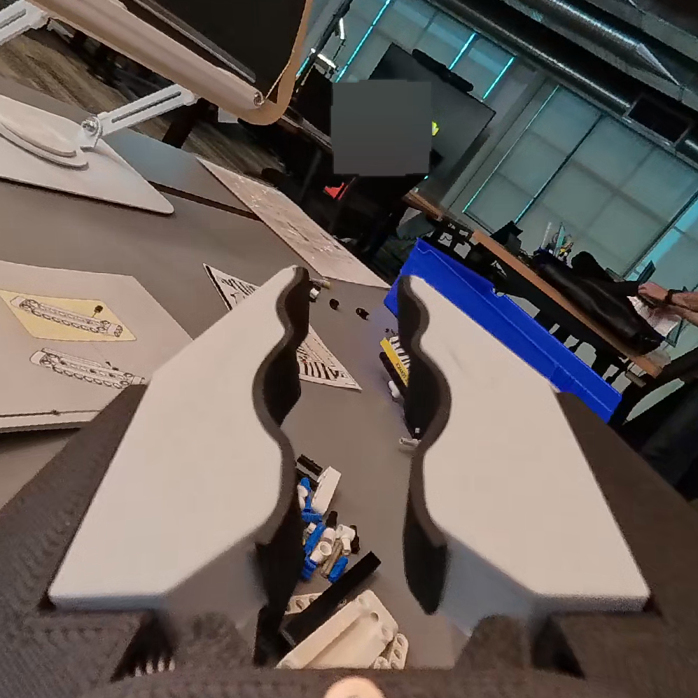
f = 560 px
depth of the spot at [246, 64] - 48.2 centimetres
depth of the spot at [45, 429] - 24.4 centimetres
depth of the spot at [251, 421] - 8.8 centimetres
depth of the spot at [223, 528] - 7.2 centimetres
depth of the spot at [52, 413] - 24.3 centimetres
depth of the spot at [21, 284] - 31.2 centimetres
